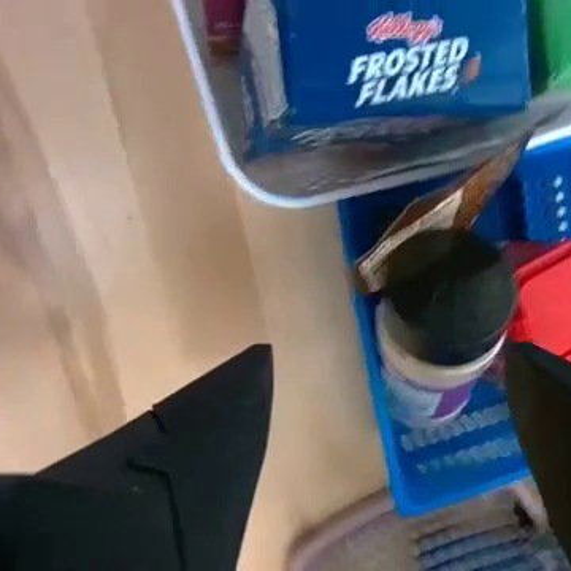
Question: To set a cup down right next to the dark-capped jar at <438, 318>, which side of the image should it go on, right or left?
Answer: Right.

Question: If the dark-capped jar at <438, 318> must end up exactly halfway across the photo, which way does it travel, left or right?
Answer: Left.

